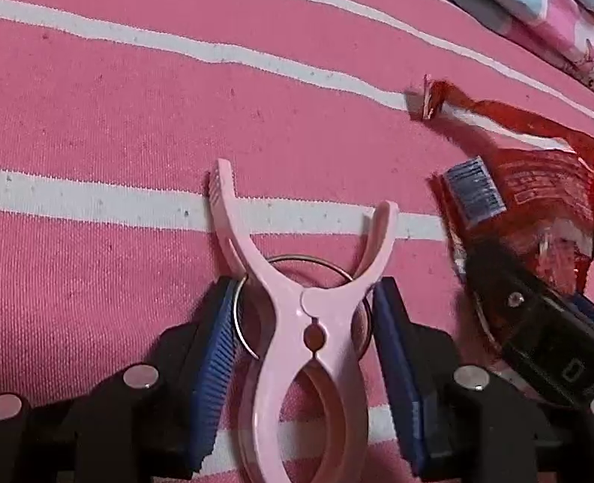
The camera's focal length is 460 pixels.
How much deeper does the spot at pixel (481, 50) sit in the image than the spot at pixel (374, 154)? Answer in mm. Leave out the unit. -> 117
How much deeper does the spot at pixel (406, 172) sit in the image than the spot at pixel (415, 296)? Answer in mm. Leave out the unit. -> 28
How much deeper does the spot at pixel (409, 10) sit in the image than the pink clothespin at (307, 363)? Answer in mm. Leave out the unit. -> 150
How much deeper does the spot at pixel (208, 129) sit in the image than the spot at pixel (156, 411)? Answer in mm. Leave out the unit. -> 64
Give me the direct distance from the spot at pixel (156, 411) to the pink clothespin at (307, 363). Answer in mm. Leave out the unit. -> 44
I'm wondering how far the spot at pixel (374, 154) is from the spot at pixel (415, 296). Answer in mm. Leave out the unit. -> 58
